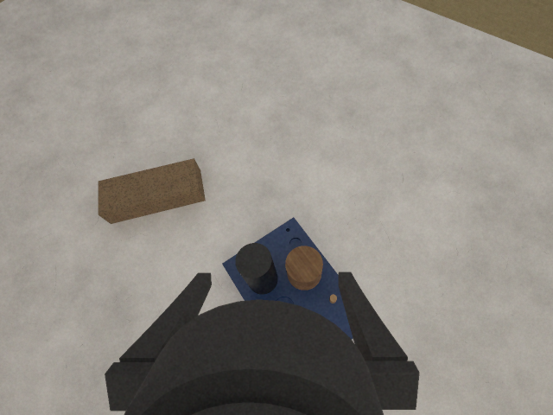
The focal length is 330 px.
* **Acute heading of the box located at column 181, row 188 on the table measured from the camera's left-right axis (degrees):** 13 deg
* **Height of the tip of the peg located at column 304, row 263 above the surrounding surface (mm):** 33 mm
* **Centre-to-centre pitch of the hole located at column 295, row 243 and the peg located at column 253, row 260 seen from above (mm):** 50 mm
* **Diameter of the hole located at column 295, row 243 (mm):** 13 mm
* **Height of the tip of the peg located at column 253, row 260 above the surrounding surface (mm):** 64 mm
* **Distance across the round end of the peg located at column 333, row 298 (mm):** 7 mm
